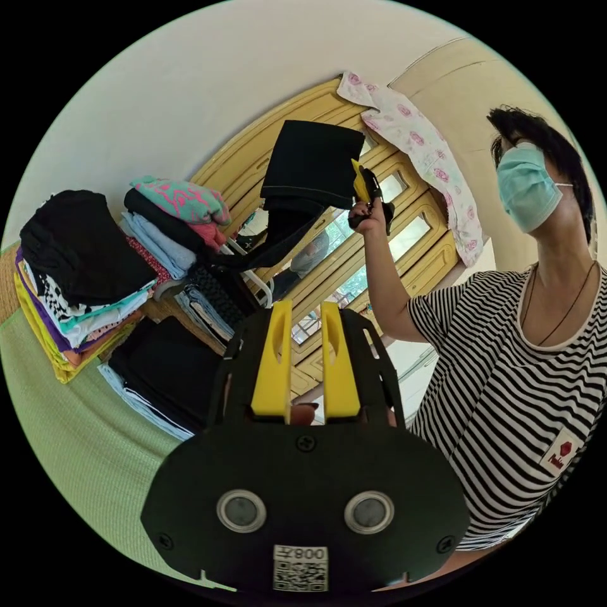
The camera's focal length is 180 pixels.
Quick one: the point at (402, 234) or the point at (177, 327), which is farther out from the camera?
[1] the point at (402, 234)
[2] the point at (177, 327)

1

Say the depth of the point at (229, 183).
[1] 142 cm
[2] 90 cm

2

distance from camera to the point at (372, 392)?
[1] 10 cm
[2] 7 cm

2

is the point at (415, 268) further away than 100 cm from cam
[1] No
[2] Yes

2

